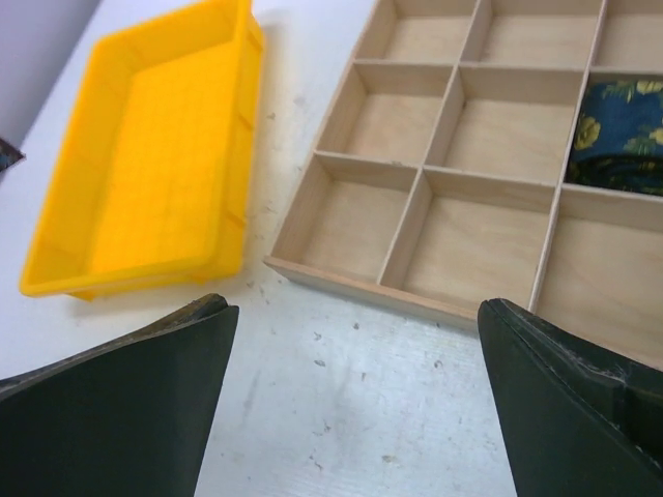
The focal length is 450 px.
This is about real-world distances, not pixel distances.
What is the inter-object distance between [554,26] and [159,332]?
47.6cm

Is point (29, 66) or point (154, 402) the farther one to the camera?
point (29, 66)

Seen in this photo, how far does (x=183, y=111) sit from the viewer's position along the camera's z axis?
0.601m

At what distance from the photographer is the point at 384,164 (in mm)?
392

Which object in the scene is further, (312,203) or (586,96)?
(312,203)

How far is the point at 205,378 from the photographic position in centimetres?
12.6

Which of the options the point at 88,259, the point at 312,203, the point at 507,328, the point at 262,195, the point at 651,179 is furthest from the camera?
the point at 88,259

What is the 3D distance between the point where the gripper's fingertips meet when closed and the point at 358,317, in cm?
25.1

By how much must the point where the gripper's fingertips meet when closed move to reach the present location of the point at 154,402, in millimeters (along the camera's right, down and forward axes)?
(-45, 14, -52)

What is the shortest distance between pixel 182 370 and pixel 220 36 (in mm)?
604

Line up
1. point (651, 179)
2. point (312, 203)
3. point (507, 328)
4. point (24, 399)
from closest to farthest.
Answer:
point (24, 399), point (507, 328), point (651, 179), point (312, 203)

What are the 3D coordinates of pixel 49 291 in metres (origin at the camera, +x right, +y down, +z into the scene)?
(-0.285, 0.044, 0.474)

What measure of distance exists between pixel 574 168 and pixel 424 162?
0.381ft

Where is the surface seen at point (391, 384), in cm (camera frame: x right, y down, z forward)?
(4.9, 11.0, 36.3)

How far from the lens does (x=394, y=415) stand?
35.2 centimetres

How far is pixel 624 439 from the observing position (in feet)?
0.212

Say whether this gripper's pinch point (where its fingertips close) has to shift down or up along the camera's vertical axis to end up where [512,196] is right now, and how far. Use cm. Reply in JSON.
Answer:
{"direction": "up", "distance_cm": 6.1}

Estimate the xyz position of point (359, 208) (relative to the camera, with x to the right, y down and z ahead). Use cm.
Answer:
(2.8, -3.9, 43.6)

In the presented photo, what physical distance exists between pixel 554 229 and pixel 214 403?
0.312 metres

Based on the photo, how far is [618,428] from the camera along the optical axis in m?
0.066

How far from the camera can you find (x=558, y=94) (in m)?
0.380

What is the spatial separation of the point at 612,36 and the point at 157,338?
47.2 centimetres

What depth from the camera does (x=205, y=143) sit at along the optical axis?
560 mm

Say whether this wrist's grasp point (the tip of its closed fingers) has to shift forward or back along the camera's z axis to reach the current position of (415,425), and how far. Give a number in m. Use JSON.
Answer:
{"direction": "forward", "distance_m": 0.194}

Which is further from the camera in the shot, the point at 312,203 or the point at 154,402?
the point at 312,203

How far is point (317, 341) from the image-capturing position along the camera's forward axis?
0.403 metres

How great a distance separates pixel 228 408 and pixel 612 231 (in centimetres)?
35.9
